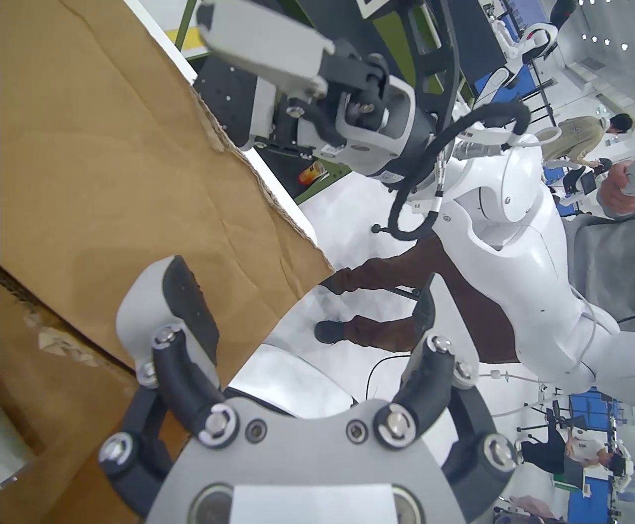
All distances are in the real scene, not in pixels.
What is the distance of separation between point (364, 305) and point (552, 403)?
3.213 m

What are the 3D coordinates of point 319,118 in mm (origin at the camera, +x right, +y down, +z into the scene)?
(6, -80, 129)

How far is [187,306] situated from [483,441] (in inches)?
4.20

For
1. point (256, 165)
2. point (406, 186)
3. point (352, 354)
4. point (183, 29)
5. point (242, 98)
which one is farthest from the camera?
point (352, 354)

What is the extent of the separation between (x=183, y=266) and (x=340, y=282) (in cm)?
106.6

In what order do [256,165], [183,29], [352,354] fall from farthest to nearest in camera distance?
[352,354] > [183,29] > [256,165]

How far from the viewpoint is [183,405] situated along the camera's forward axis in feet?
0.209

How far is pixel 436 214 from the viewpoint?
17.4cm

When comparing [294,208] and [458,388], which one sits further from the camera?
[294,208]

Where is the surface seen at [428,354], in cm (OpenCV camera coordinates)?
(4.0, 3.0, 7.8)

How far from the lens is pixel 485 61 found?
71.7cm

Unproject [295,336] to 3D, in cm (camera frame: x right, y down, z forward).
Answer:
(-6.2, 33.3, 109.2)

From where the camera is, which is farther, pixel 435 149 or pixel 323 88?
pixel 435 149

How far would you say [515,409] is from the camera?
8.292 ft

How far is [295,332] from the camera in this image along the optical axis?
1.099 meters

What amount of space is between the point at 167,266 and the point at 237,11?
100mm

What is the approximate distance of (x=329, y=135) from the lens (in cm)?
13.7

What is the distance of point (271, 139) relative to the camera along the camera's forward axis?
0.168 meters

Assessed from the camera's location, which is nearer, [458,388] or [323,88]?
[458,388]

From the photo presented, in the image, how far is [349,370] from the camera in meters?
1.216

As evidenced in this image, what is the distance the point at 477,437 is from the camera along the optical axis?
65 millimetres

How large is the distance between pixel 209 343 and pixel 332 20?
51.30 inches

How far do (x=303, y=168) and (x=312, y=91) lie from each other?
1054 mm
